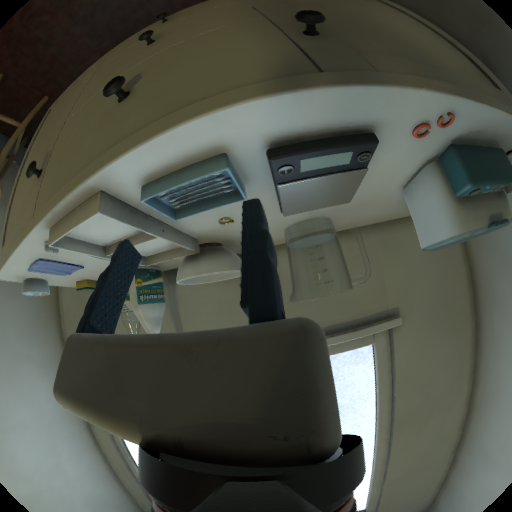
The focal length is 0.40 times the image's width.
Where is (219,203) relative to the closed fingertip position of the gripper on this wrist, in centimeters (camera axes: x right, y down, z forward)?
(-3.4, -3.1, 8.7)

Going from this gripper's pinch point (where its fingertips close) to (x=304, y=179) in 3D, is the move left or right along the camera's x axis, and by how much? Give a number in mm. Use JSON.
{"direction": "right", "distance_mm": 54}

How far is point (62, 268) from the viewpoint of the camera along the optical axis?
326 millimetres

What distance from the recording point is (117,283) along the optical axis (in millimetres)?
123

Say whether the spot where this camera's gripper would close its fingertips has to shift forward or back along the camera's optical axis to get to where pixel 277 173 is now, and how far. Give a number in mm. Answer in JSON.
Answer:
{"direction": "forward", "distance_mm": 44}

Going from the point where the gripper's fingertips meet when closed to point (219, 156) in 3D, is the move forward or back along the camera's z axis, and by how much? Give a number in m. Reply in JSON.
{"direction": "forward", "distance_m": 0.024}

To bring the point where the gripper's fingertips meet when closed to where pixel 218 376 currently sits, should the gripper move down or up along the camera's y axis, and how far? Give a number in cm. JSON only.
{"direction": "down", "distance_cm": 5.9}

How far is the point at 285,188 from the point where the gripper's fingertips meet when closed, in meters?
0.087

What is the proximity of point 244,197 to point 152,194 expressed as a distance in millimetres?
94

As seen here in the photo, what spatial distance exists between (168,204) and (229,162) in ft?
0.317

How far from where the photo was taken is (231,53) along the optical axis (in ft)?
0.467

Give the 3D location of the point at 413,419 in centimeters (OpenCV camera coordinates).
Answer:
(51.0, 52.9, 37.2)

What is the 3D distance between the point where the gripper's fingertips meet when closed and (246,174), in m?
0.086

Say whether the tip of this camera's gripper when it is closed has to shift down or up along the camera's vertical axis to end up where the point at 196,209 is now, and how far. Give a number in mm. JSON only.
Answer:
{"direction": "up", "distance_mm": 26}

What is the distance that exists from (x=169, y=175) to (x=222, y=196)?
6.9 cm

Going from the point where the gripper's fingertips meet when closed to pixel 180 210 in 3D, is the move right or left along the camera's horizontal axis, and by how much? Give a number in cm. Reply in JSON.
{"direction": "left", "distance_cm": 8.4}

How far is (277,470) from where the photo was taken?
1.16 inches

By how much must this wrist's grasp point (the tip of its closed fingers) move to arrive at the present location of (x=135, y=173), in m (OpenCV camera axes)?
(-0.101, -0.046, 0.018)

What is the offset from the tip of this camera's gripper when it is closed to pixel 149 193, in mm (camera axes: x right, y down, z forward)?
(-92, -31, 33)

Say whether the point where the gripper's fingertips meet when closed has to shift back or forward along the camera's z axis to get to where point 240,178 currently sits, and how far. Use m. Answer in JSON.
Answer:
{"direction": "forward", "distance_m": 0.066}
